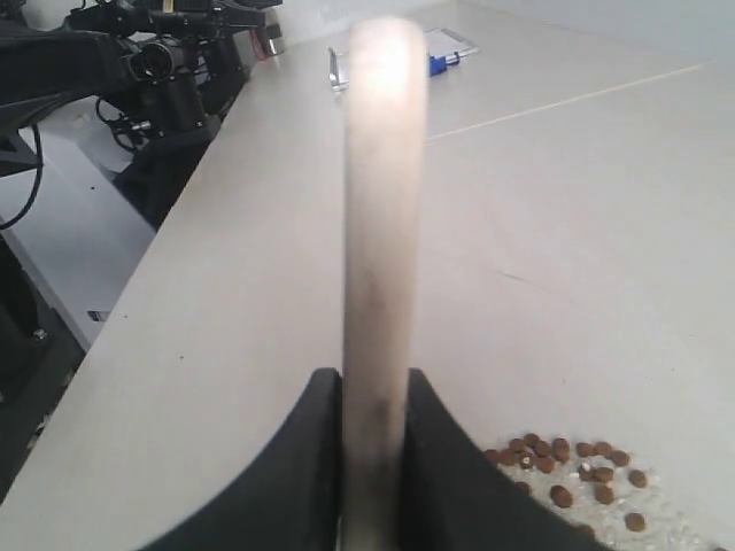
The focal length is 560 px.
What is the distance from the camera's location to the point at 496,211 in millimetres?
513

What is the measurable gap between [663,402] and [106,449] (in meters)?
0.33

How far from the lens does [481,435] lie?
299mm

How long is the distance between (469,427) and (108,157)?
1162 millimetres

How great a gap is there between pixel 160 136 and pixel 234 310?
0.70m

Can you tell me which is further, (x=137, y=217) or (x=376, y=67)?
(x=137, y=217)

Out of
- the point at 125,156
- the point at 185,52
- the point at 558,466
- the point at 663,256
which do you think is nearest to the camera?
the point at 558,466

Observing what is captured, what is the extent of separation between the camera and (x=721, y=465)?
253mm

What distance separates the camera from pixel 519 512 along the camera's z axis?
0.228ft

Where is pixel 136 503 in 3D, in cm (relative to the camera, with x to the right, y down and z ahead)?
(-12.7, 13.9, 31.7)

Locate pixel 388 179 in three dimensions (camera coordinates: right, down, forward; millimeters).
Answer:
(3, -10, 76)

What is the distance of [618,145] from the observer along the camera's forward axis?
0.57m

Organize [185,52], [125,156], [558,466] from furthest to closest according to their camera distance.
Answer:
[125,156] → [185,52] → [558,466]

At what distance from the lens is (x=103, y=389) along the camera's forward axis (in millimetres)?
422

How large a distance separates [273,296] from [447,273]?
0.15m

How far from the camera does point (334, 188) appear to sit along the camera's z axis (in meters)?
0.66

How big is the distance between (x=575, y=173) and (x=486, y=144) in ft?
0.49

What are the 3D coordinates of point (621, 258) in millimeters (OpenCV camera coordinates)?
(181, 4, 403)

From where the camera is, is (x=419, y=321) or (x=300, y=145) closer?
(x=419, y=321)

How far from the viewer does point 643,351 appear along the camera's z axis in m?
0.32

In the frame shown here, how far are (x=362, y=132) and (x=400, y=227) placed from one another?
14 mm

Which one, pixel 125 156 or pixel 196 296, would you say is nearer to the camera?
pixel 196 296

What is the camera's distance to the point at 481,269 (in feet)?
1.43
